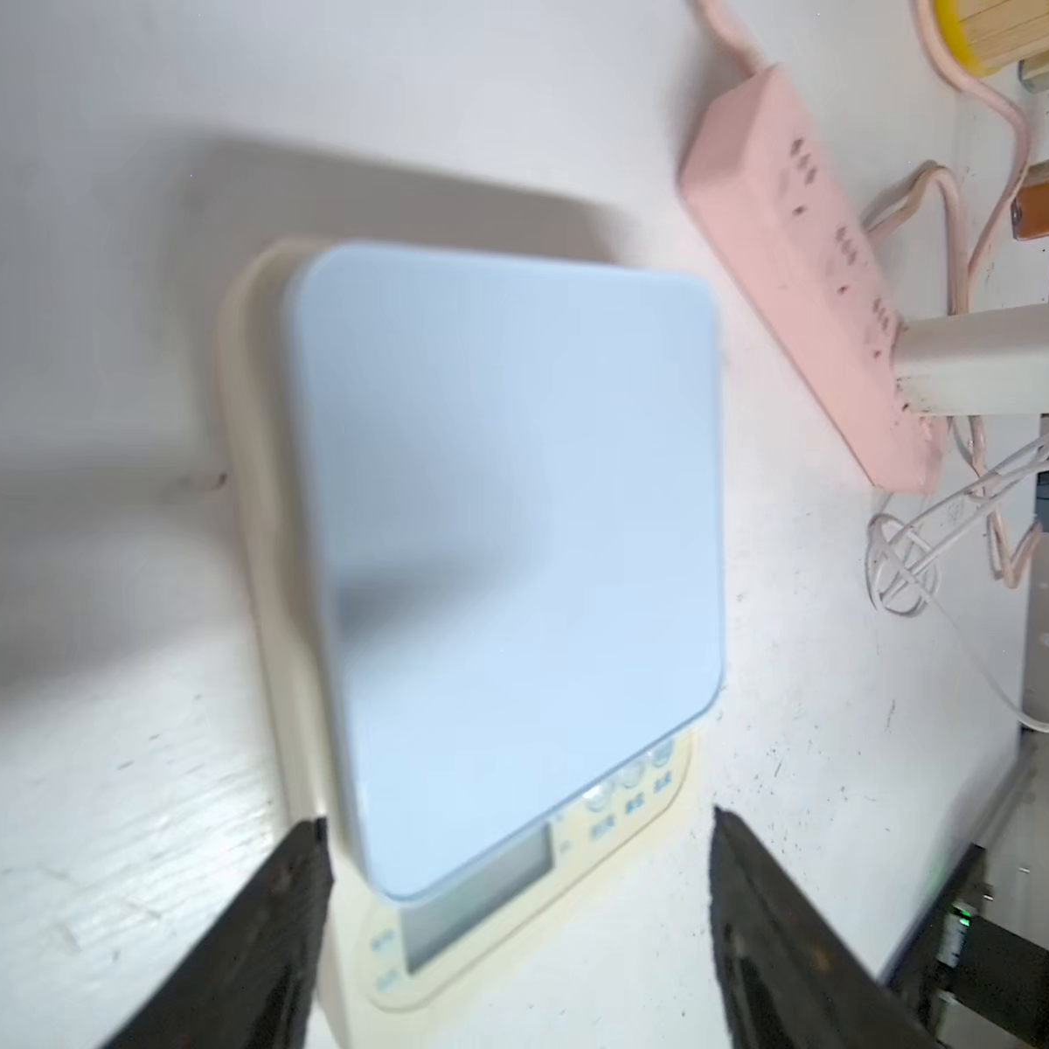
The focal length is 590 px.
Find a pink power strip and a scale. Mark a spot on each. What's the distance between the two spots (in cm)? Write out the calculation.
Pink power strip: at (771, 209), depth ≈ 19.8 cm
Scale: at (474, 413), depth ≈ 12.7 cm
Offset across the image ≈ 12.2 cm
Depth offset = 19.8 − 12.7 = 7.1 cm
Distance = √(offset across the image² + depth offset²) = √(12.2² + 7.1²) = 14.1 cm
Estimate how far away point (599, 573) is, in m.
0.153
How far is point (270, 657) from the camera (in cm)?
13.5
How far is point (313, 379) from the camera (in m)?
0.105
